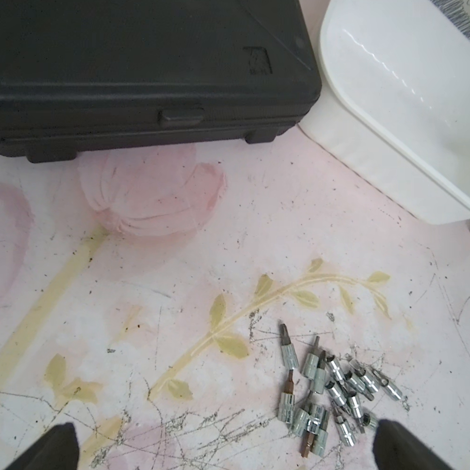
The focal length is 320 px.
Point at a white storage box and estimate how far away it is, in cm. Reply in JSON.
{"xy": [366, 133], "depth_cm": 26.5}
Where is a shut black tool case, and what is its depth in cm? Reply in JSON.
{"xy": [123, 61], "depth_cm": 18.0}
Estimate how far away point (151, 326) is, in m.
0.224
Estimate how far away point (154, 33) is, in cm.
19.0
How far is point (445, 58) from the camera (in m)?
0.337
